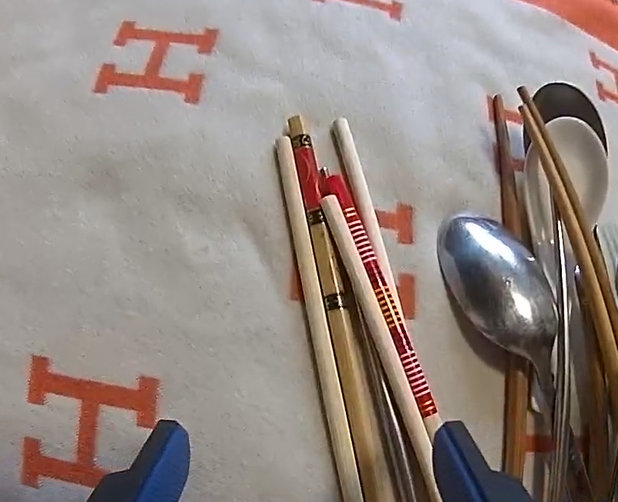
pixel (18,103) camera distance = 15.9 cm.
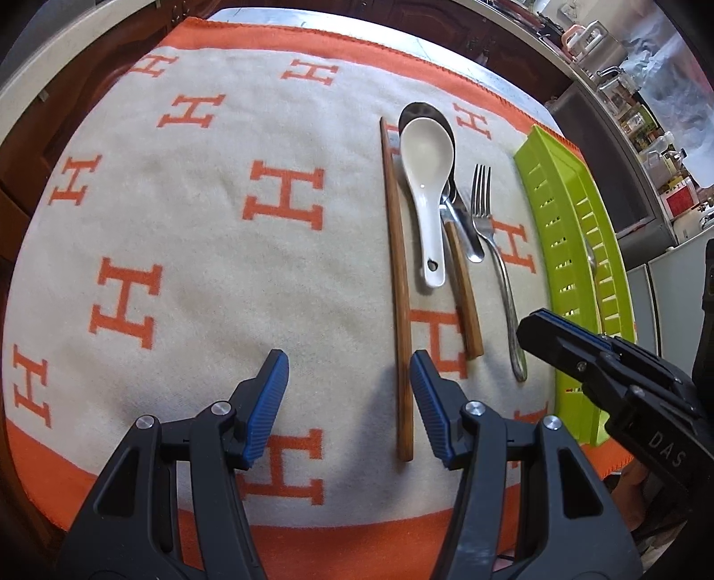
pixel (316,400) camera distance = 11.9 cm.
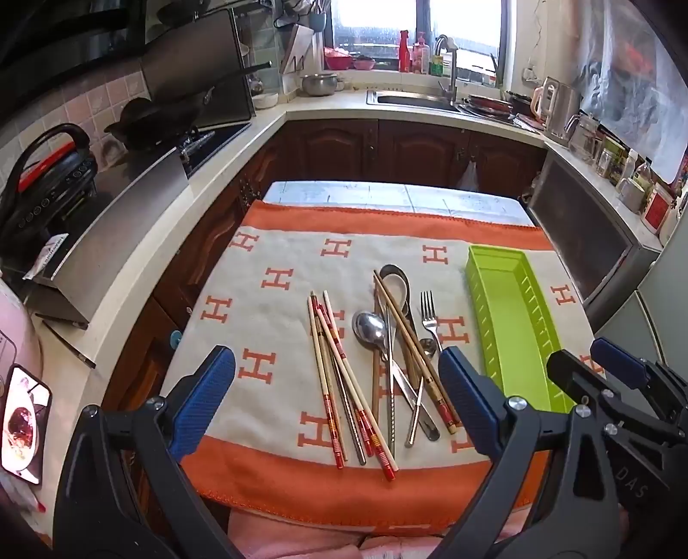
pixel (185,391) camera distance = 7.5 cm.
